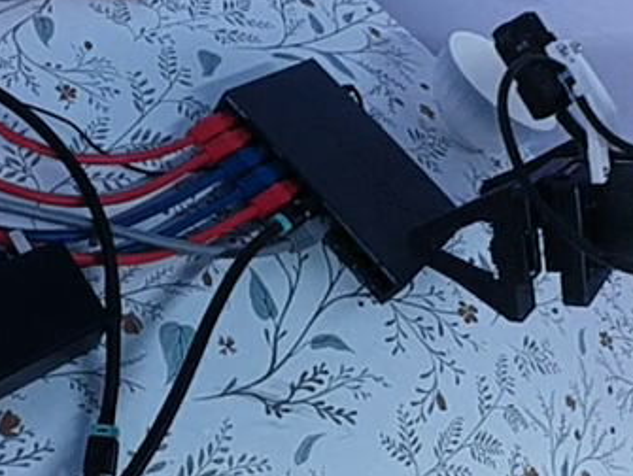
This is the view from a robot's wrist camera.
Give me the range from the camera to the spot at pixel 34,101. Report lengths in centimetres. 33.8
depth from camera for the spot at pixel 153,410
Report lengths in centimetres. 27.2
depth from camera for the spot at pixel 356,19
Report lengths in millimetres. 594
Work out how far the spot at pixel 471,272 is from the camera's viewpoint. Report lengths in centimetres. 32.5
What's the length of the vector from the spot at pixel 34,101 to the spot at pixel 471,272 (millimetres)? 259
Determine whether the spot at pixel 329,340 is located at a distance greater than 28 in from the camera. no
